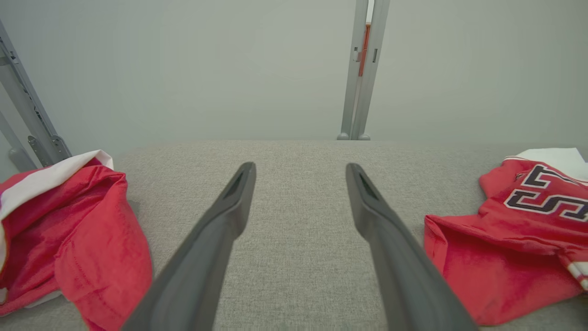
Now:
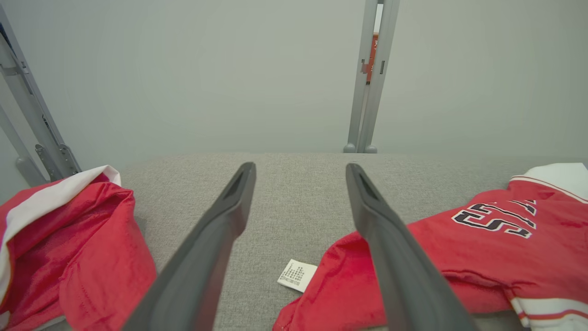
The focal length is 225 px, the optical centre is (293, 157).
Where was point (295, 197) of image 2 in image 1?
[286, 180]
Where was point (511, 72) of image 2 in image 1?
[502, 61]
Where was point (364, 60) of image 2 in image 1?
[356, 49]
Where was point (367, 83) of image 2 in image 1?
[360, 75]
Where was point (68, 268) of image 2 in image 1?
[63, 246]
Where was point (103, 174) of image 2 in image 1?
[95, 158]
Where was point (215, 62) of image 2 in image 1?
[207, 51]
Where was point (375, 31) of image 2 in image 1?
[368, 21]
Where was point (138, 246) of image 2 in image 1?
[131, 226]
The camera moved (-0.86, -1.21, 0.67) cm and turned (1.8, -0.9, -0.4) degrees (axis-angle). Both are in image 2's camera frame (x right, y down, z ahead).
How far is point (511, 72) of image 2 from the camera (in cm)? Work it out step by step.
In image 1: (502, 61)
Lens distortion: too large to triangulate
Depth by eye ≈ 61.3 cm
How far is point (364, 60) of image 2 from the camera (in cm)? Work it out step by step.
In image 1: (356, 49)
Lens distortion: small
With the camera's turn undone = (356, 49) rotated by (-1.8, 0.9, 0.4) degrees = (360, 58)
Disparity in x = 360 - 364 = -4 px, too small to triangulate
Depth by eye ≈ 62.0 cm
